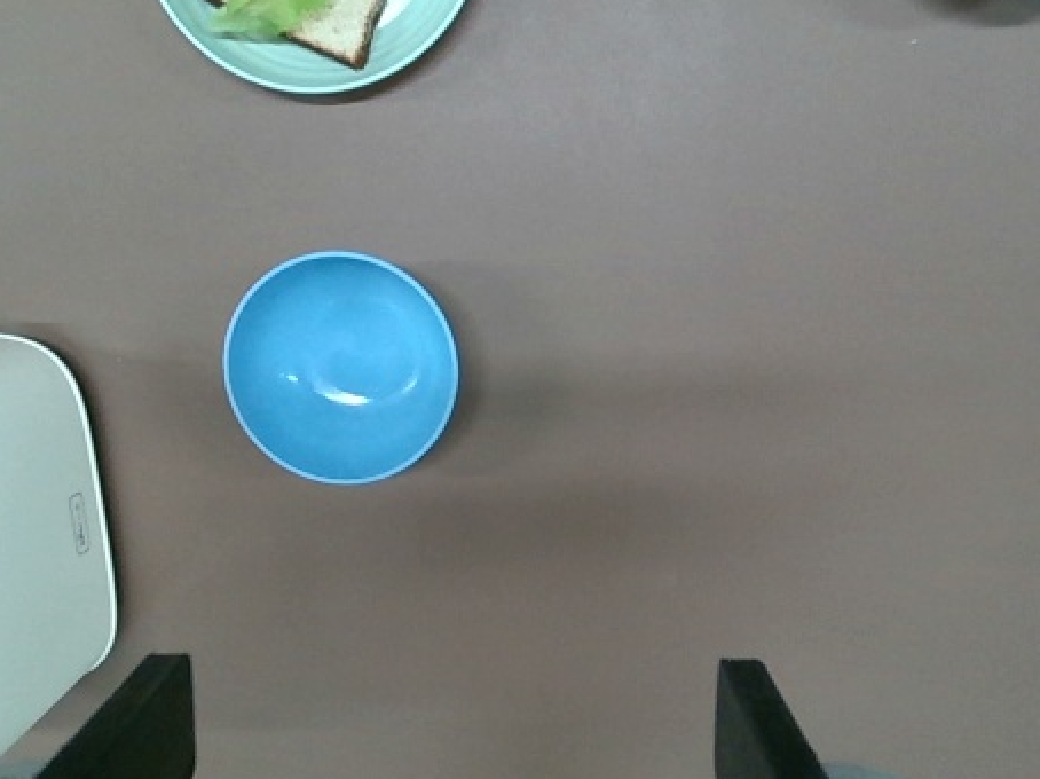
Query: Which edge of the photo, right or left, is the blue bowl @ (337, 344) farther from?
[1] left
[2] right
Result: 2
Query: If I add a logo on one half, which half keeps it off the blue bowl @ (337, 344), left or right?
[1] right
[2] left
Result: 1
